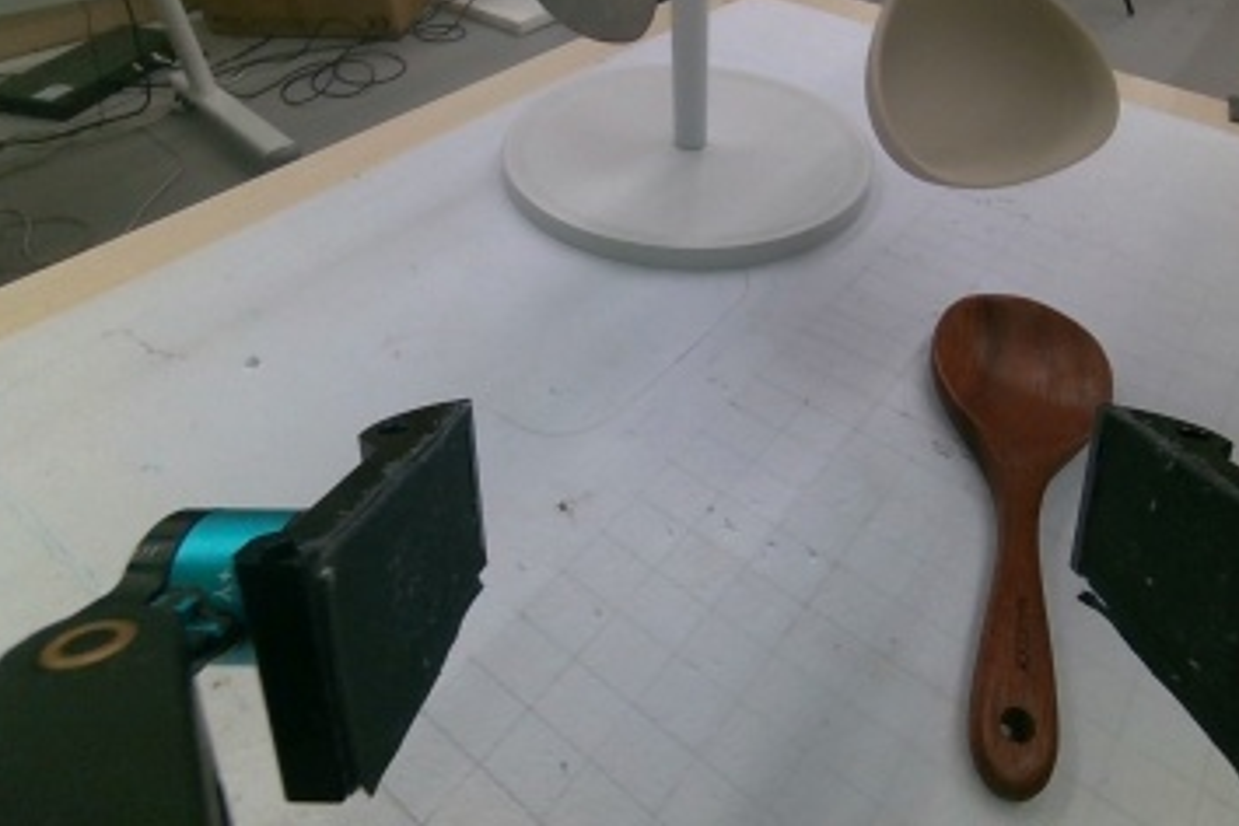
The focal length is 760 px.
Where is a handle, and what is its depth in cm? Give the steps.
Location: (1016, 698)
Edge pixels: (981, 645), (1048, 645)
Apparent size = 1048 - 981 = 67 px
True size: about 1.9 cm
Depth = focal length * true size / apparent size = 760 * 1.9 / 67 = 21.6 cm
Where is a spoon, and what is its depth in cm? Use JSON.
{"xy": [1020, 362], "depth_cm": 31.9}
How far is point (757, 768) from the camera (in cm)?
21.1
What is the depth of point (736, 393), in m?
0.31
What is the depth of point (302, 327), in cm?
33.1
